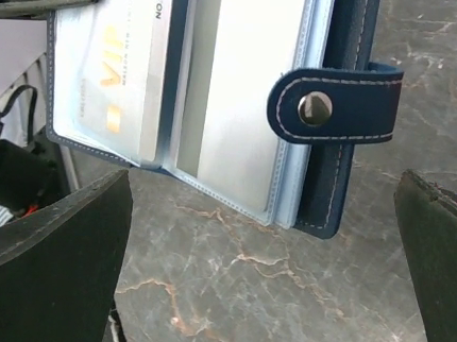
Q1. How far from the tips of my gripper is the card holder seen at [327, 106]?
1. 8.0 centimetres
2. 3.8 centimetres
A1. 2.

